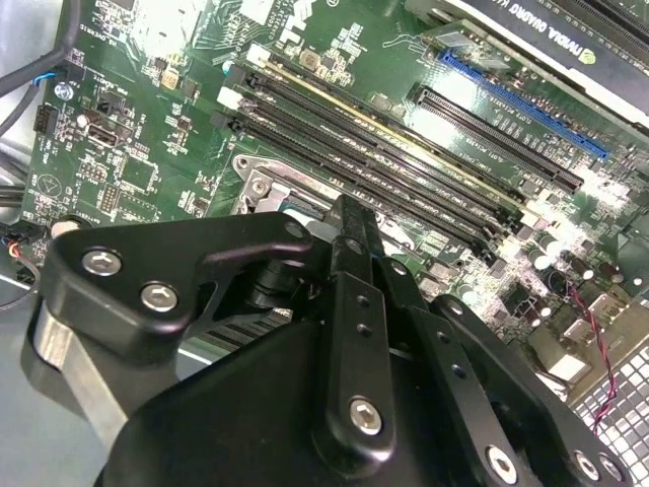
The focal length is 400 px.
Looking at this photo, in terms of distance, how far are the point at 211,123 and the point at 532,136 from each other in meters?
0.153

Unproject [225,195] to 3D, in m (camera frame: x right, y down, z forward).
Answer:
(-0.050, -0.024, 0.206)

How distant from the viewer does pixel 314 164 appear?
0.642 feet

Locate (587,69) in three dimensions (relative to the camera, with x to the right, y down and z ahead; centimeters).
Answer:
(7.5, -4.9, 11.3)

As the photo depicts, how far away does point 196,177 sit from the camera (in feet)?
0.664

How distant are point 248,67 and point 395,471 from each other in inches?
6.10

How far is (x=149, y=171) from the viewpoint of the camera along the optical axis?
202mm

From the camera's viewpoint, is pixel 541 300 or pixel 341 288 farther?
pixel 541 300

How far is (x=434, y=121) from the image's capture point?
187 mm

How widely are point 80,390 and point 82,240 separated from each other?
2.6 centimetres

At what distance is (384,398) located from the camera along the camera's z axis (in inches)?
2.68

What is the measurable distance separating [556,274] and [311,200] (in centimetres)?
13.6

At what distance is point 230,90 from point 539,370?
0.212 metres

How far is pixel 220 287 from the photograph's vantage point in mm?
95

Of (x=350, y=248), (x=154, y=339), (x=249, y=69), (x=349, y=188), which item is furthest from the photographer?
(x=349, y=188)

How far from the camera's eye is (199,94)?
0.185m

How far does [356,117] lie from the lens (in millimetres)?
186

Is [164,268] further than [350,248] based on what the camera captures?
No

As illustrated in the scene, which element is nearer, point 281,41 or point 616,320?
point 281,41

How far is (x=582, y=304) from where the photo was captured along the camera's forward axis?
201 millimetres

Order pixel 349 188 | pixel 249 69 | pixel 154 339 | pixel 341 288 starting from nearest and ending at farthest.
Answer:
pixel 154 339, pixel 341 288, pixel 249 69, pixel 349 188

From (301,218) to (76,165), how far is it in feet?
0.386

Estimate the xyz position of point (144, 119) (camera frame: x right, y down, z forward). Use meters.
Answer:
(-0.085, -0.059, 0.191)
